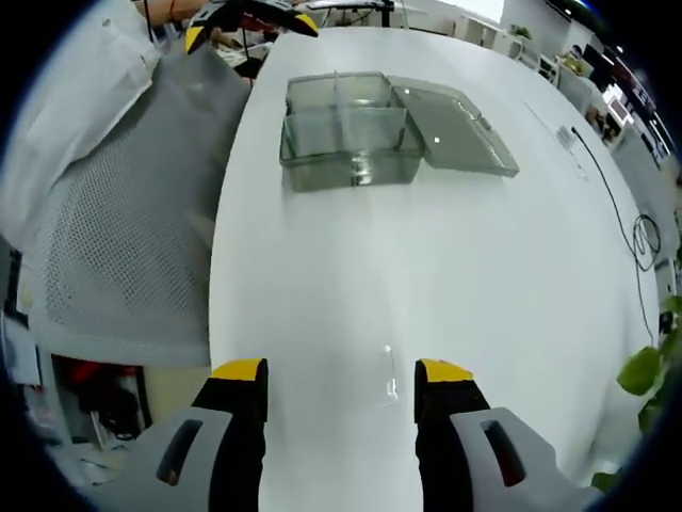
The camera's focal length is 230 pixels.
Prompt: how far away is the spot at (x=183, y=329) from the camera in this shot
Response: 14.3 cm

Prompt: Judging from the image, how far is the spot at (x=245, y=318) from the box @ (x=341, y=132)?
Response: 18.8 cm

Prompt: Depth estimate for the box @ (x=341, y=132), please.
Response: 19.3 cm

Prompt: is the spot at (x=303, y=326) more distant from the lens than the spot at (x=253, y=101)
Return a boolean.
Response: false

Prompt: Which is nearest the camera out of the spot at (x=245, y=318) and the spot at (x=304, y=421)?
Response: the spot at (x=304, y=421)

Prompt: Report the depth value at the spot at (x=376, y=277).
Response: 17.0 cm

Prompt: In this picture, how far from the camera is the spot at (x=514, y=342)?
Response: 14.5 cm

